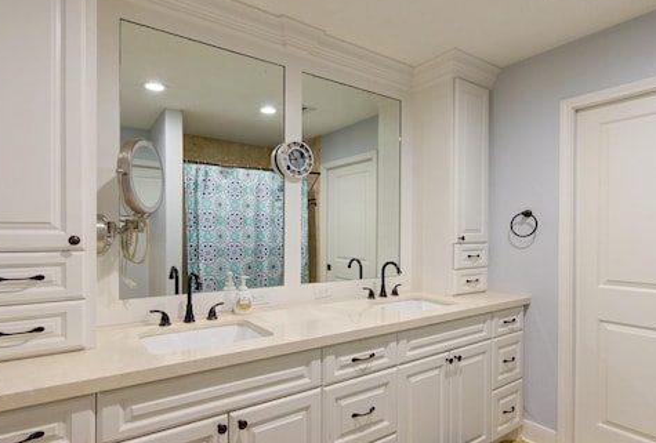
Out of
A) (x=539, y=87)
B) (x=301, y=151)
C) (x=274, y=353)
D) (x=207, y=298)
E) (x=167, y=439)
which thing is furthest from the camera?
(x=539, y=87)

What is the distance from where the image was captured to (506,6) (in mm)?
2075

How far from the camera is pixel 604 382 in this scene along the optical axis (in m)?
2.34

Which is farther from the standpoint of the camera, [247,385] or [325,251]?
[325,251]

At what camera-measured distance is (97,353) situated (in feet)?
3.93

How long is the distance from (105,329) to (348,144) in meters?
1.75

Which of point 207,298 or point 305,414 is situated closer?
point 305,414

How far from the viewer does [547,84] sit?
8.47ft

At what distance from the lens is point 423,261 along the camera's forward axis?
9.10 feet

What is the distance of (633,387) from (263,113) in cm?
252

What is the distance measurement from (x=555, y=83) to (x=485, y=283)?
134 centimetres

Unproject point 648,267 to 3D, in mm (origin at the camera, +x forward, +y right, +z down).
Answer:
(2208, 1681, 246)

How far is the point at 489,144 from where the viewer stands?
2.85m

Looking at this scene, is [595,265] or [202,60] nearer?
[202,60]

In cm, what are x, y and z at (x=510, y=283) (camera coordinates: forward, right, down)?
(271, 121, 42)

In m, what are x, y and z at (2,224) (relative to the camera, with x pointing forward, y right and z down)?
(1.09, -1.02, 0.01)

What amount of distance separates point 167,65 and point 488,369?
2.41m

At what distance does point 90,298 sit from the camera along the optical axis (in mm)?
1238

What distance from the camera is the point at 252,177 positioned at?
211 cm

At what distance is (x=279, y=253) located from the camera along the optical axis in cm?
217

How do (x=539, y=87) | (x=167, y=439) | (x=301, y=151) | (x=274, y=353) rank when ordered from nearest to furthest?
(x=167, y=439) → (x=274, y=353) → (x=301, y=151) → (x=539, y=87)

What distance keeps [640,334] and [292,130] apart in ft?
7.22

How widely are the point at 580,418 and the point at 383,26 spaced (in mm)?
2574
